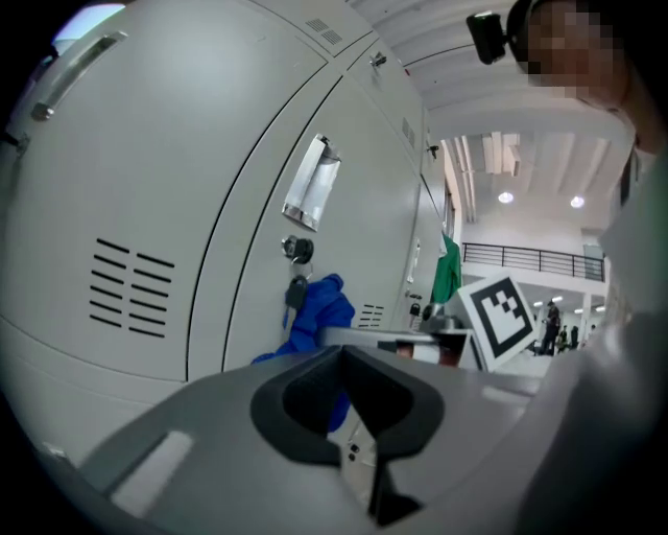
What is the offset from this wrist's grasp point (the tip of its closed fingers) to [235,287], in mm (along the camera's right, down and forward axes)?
(-89, -37, 4)

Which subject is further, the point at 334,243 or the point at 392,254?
the point at 392,254

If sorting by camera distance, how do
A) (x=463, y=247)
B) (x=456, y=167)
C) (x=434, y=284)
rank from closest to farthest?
1. (x=434, y=284)
2. (x=456, y=167)
3. (x=463, y=247)

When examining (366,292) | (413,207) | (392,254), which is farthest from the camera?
(413,207)

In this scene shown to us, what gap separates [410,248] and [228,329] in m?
0.349

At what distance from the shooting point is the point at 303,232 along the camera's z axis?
5.92 inches

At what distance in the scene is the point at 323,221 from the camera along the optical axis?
0.540 feet

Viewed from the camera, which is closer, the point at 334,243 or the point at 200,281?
the point at 200,281

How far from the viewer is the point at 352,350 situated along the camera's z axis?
96 mm

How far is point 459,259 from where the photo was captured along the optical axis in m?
1.085

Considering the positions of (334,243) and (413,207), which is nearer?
(334,243)

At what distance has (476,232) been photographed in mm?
4292

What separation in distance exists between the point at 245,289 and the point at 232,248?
0.117 ft

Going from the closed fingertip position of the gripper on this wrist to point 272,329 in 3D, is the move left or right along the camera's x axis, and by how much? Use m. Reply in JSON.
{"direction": "left", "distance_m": 0.069}

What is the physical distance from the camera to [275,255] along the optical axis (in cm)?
13.4

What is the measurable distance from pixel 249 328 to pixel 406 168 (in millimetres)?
390

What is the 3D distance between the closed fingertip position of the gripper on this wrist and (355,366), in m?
0.023

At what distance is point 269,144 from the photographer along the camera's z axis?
113 mm

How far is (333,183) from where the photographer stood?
0.167 m

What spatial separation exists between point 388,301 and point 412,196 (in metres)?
0.239

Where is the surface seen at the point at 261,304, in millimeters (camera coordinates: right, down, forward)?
(-66, 33, 130)

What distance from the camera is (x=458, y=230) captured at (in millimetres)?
4342

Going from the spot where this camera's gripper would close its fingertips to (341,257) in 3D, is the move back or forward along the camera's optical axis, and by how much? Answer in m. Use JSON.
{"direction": "forward", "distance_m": 0.081}

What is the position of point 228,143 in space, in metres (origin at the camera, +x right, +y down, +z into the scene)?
(-0.085, -0.098, 0.090)

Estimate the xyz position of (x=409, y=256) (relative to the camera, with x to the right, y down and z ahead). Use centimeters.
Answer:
(16.2, -2.5, 32.8)

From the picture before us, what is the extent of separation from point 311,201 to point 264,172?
0.052 metres

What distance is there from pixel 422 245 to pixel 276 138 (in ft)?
1.283
